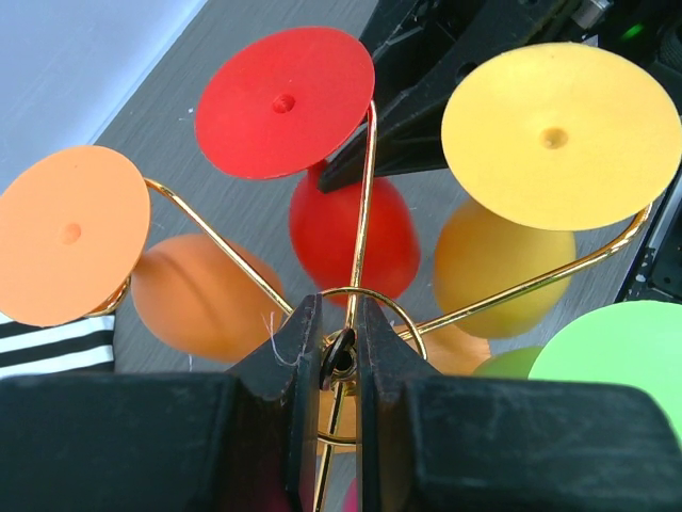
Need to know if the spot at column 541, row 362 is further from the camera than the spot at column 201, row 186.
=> no
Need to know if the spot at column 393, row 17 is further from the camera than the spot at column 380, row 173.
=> no
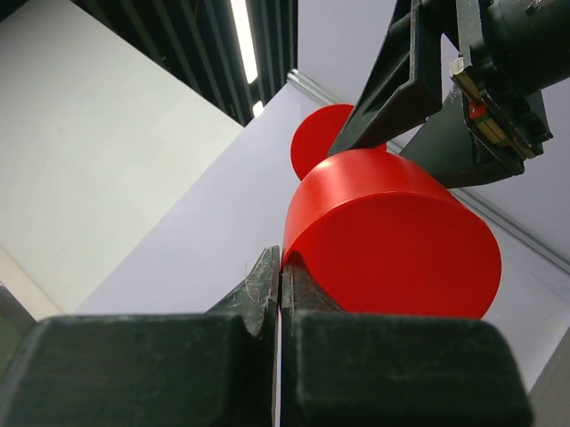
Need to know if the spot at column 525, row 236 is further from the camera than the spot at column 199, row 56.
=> no
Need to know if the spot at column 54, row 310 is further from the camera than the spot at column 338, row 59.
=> yes
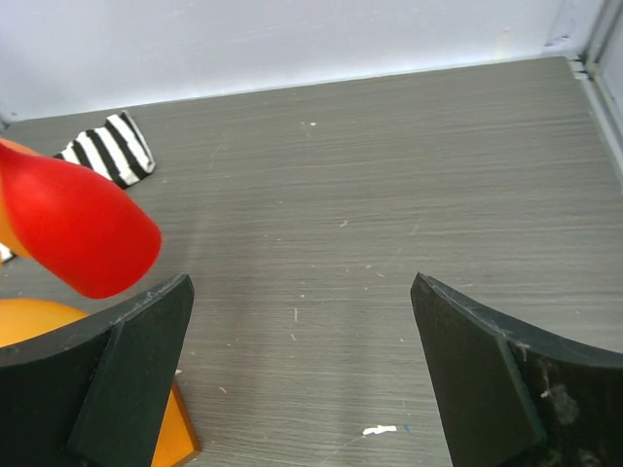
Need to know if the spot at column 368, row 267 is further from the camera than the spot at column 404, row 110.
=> no
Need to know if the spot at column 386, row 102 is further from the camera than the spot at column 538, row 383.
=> yes
